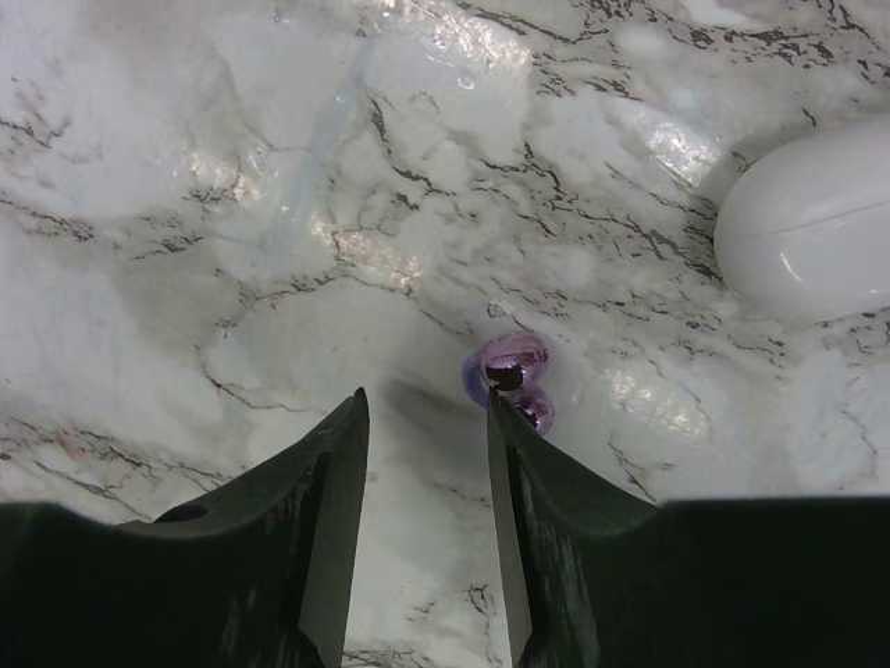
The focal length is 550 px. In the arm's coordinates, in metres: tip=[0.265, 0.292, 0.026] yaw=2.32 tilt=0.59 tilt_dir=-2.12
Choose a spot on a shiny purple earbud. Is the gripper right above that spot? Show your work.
Shiny purple earbud: at (511, 380)
Where the gripper would land: (435, 392)
Gap right in the image: about 0.023 m
Gap up in the image: about 0.009 m
Image right, in the arm's axes = (cos(yaw), sin(yaw)) = (cos(2.32), sin(2.32)) = (-0.681, 0.732)
Image up, in the arm's axes = (-sin(yaw), cos(yaw)) = (-0.732, -0.681)
Move = gap right * image right + gap up * image up = 0.023 * (-0.681, 0.732) + 0.009 * (-0.732, -0.681) = (-0.022, 0.011) m
Target = tip + move = (0.265, 0.292) + (-0.022, 0.011) = (0.243, 0.303) m
Distance to move = sqrt((-0.022)^2 + 0.011^2) = 0.025 m
Lined up (within 0.02 m)? 0.025 >= 0.02, so no
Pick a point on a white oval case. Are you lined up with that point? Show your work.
White oval case: at (815, 234)
Where the gripper would land: (435, 392)
Gap right in the image: about 0.083 m
Gap up in the image: about 0.050 m
Image right, in the arm's axes = (cos(yaw), sin(yaw)) = (cos(2.32), sin(2.32)) = (-0.681, 0.732)
Image up, in the arm's axes = (-sin(yaw), cos(yaw)) = (-0.732, -0.681)
Move = gap right * image right + gap up * image up = 0.083 * (-0.681, 0.732) + 0.050 * (-0.732, -0.681) = (-0.093, 0.027) m
Target = tip + move = (0.265, 0.292) + (-0.093, 0.027) = (0.172, 0.319) m
Distance to move = sqrt((-0.093)^2 + 0.027^2) = 0.097 m
Lined up (within 0.02 m)? 0.097 >= 0.02, so no
